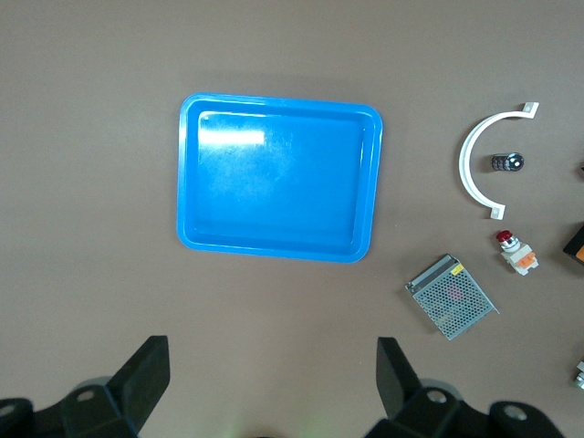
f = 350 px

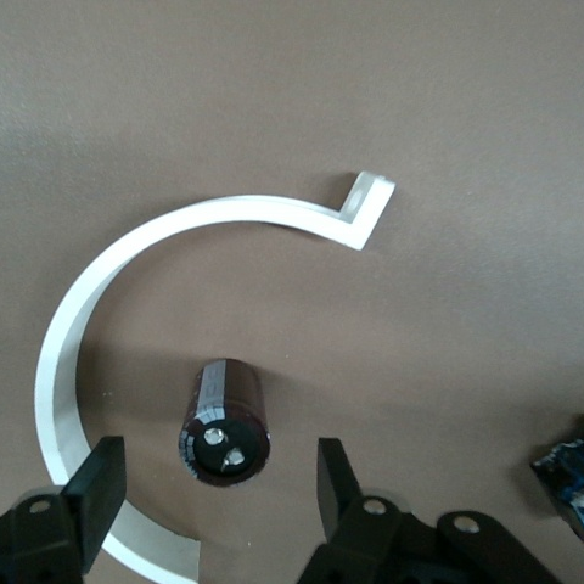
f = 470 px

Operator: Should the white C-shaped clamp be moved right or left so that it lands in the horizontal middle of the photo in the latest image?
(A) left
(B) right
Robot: (B)
